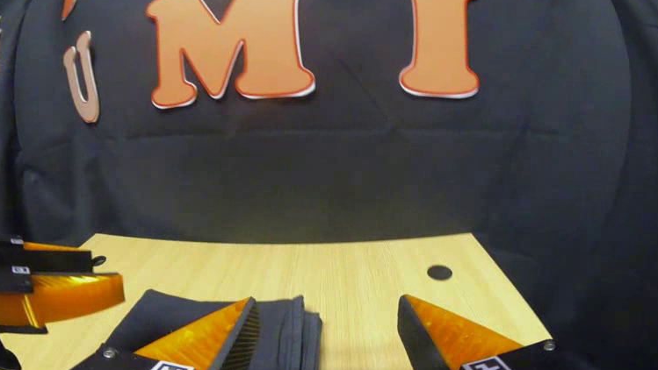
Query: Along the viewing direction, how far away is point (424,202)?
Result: 23.0 inches
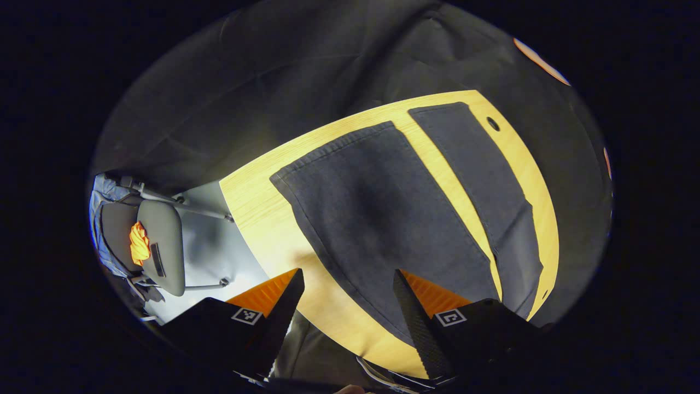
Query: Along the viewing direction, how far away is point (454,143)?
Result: 10.6 inches
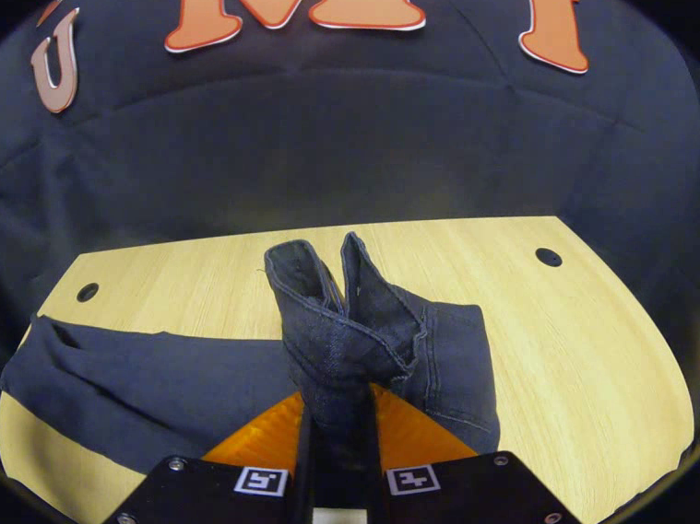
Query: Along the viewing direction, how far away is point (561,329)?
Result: 11.8 inches
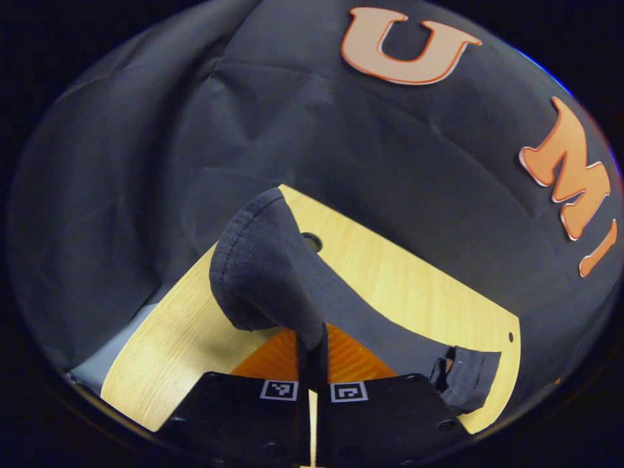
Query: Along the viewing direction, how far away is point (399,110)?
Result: 11.3 inches
